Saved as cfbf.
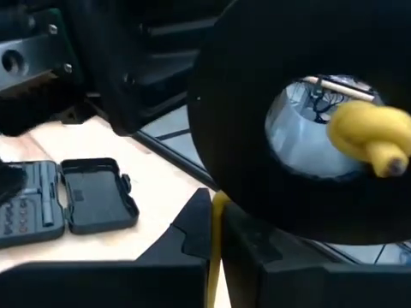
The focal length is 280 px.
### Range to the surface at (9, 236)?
11.6 in

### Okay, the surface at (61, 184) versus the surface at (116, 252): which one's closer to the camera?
The surface at (116, 252)

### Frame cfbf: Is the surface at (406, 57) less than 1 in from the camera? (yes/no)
No

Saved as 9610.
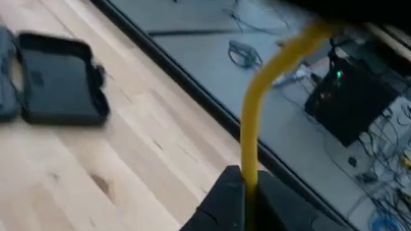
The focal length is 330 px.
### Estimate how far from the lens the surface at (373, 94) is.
90.4 in

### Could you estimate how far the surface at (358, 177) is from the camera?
84.9 in

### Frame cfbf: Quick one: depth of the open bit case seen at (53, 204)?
13.8 in

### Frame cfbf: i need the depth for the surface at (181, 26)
3.3 in

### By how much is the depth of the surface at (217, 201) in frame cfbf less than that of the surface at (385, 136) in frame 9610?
99.8 in

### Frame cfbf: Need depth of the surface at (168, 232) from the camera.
2.8 in

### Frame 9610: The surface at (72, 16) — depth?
21.8 in

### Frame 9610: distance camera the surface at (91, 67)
17.6 in

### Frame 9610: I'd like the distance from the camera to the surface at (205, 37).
109.5 in

